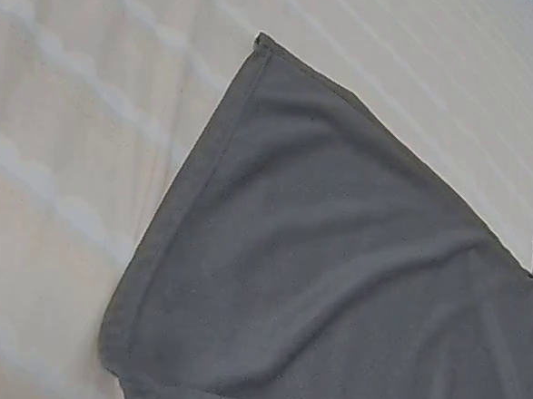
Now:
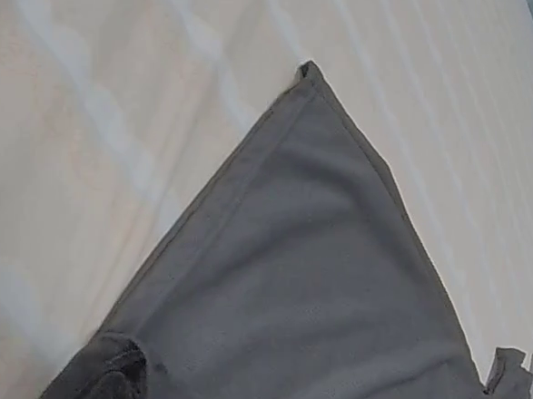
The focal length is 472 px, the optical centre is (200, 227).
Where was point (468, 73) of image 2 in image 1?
[426, 13]
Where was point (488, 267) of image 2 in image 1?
[499, 168]
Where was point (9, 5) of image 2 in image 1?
[35, 47]
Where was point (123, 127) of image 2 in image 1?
[130, 105]
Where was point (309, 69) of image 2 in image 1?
[261, 38]
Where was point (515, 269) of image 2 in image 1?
out of view
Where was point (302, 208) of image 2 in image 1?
[285, 135]
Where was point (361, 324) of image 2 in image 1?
[369, 217]
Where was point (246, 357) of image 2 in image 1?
[268, 247]
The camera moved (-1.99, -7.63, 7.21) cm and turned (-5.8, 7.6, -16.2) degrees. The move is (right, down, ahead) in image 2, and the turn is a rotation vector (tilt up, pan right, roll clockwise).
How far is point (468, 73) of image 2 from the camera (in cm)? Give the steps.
Same point in image 1: (426, 13)
Lens distortion: too large to triangulate
Depth ≈ 52.3 cm
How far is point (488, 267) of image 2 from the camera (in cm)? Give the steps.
Same point in image 1: (499, 168)
Lens distortion: too large to triangulate
Depth ≈ 48.7 cm
